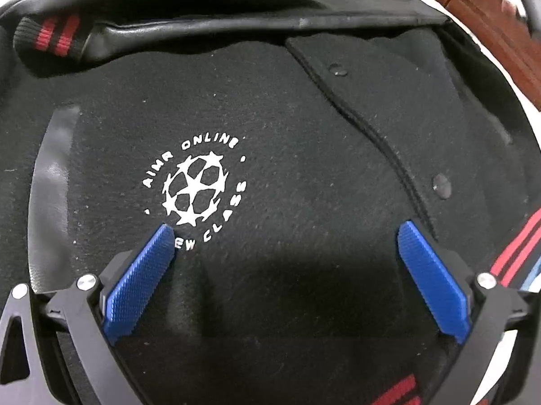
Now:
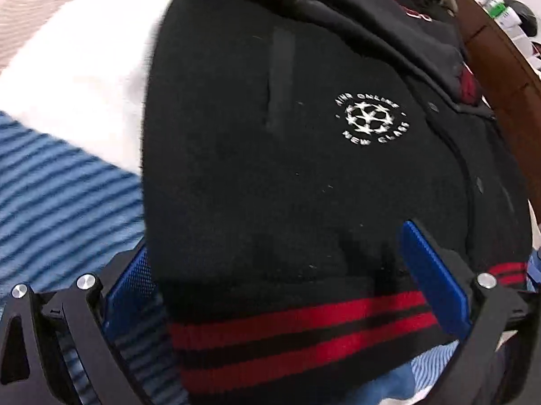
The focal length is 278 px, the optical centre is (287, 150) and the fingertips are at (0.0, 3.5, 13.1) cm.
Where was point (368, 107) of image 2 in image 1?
[195, 164]
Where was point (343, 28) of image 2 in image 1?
[157, 40]
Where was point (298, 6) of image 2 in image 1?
[89, 52]
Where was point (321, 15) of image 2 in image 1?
[120, 43]
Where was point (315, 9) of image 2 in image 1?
[109, 40]
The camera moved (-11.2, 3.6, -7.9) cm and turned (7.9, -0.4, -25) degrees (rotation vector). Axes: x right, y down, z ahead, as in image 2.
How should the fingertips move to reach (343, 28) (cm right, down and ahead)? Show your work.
In image 1: (157, 40)
Lens distortion: too large to triangulate
Estimated depth ≈ 25.3 cm
Right of the camera ≈ 5.5 cm
Down from the camera ≈ -12.1 cm
From the fingertips = (right, down, depth) − fingertips = (5.5, -12.1, 25.3) − (0.0, 3.5, 13.1) = (5.5, -15.6, 12.2) cm
Between the fingers? no
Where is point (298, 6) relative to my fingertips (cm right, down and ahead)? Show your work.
In image 1: (89, 52)
Lens distortion: too large to triangulate
Estimated depth ≈ 22.9 cm
Right of the camera ≈ 1.0 cm
Down from the camera ≈ -13.1 cm
From the fingertips = (right, down, depth) − fingertips = (1.0, -13.1, 22.9) − (0.0, 3.5, 13.1) = (1.0, -16.6, 9.8) cm
Between the fingers? no
